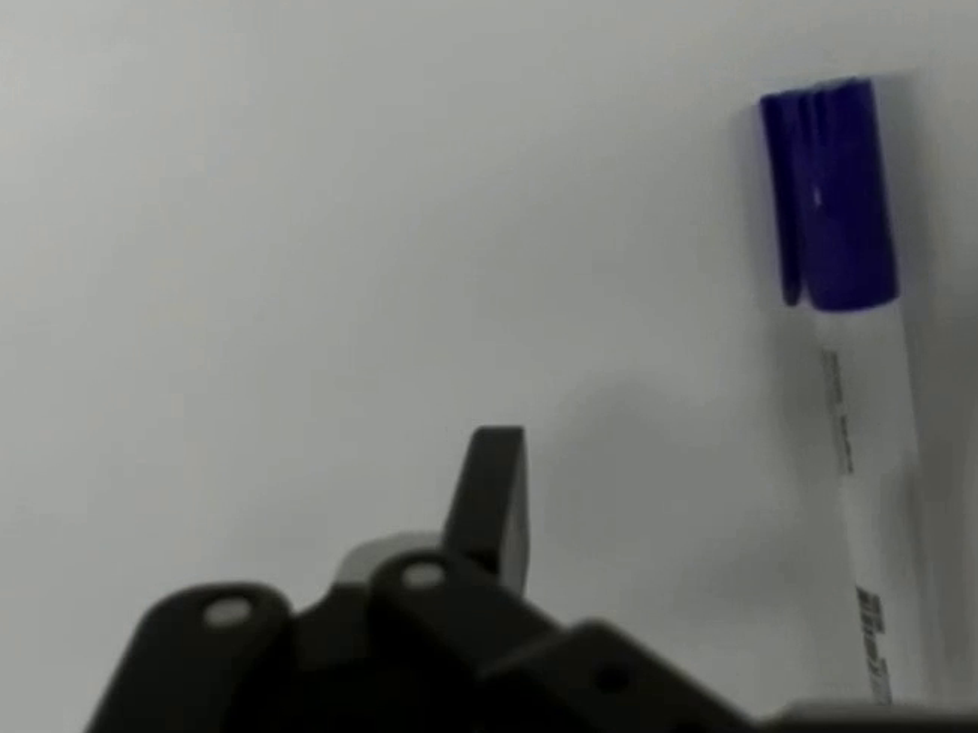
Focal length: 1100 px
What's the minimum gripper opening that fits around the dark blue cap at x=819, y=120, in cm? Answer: About 1.9 cm.
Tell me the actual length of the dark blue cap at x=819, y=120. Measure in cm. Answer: About 3.7 cm.
